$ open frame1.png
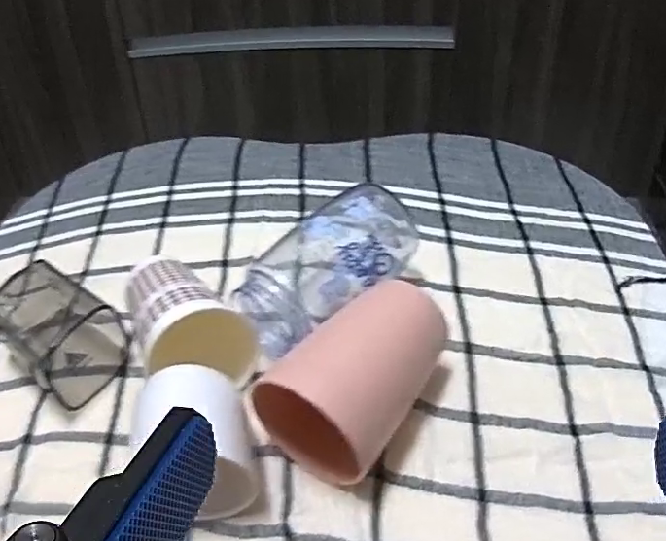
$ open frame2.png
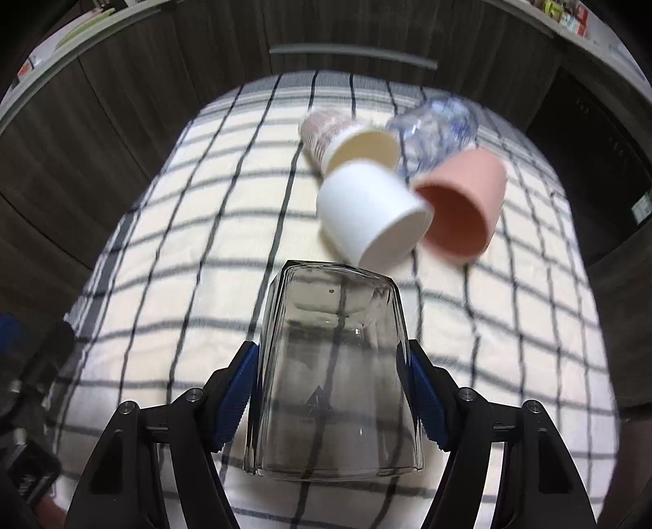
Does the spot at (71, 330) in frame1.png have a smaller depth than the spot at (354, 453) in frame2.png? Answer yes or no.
No.

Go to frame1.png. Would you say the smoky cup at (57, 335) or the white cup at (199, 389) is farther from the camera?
smoky cup

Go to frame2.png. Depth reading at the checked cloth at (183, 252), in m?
0.198

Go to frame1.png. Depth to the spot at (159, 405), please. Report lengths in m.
0.291

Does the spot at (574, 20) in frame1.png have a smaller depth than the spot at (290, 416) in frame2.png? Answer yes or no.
No.

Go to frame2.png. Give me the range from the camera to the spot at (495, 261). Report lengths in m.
0.198

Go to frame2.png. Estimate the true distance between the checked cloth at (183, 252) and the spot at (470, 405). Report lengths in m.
0.232

